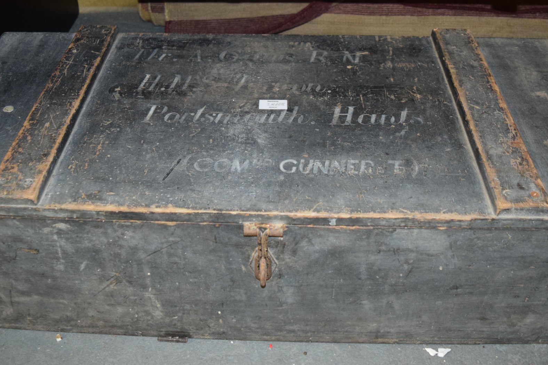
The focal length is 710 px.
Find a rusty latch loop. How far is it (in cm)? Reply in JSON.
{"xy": [263, 249], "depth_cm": 89.3}
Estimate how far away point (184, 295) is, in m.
0.975
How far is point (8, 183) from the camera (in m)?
0.885
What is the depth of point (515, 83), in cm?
107.2
